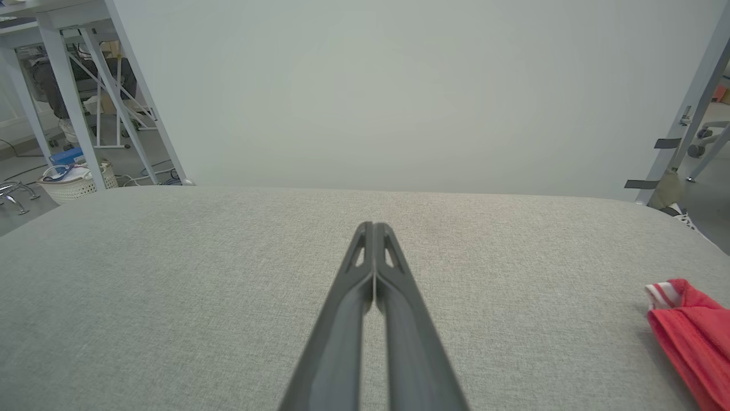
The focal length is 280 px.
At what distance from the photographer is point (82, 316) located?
10.57 inches

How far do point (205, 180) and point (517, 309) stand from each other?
860 mm

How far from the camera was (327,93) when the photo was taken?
613 millimetres

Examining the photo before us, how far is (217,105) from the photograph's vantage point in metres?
0.69

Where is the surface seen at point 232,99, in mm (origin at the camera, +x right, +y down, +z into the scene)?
(-315, -253, 668)

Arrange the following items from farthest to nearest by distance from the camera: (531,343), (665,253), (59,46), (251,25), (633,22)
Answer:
(59,46) → (251,25) → (633,22) → (665,253) → (531,343)

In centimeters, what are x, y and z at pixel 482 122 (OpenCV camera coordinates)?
(24.6, -16.9, 57.6)

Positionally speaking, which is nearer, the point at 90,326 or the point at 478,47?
the point at 90,326

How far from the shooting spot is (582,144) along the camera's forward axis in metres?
0.56

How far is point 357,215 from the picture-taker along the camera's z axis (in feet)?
1.27

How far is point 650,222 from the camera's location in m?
0.35

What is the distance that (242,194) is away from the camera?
47.9cm

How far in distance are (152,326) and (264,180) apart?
562 mm

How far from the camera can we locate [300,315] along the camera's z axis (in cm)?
25.2

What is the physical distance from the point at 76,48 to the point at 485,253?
273.6cm

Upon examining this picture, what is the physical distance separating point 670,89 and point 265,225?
736mm

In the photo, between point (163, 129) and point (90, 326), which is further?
point (163, 129)

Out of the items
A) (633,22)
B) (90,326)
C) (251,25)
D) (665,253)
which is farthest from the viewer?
(251,25)

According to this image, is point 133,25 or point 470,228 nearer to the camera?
point 470,228

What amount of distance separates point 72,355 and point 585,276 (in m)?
0.49

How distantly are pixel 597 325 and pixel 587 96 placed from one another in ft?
1.55

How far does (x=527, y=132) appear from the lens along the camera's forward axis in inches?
22.41

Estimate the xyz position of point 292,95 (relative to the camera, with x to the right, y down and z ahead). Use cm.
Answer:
(-15.9, -24.7, 63.0)
